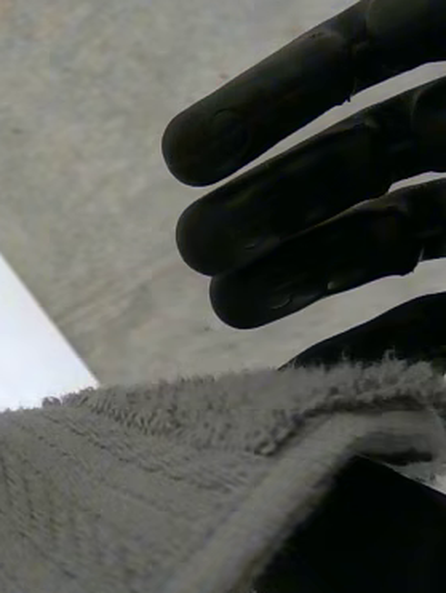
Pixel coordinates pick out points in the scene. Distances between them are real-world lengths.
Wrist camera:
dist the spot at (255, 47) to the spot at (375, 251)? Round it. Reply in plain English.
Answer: Roughly 56cm.
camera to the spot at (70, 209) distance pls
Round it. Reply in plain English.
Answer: It's 70cm away.
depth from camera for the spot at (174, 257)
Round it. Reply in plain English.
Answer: It's about 72cm away.
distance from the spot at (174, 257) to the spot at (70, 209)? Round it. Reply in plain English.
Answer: About 13cm apart.
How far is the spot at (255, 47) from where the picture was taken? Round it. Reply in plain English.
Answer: Depth: 64cm.
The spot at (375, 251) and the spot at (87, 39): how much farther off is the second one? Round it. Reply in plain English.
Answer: Roughly 49cm farther from the camera.
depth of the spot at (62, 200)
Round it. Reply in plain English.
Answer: About 70cm from the camera.
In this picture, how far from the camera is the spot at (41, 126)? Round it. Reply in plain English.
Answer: I'd estimate 67cm.
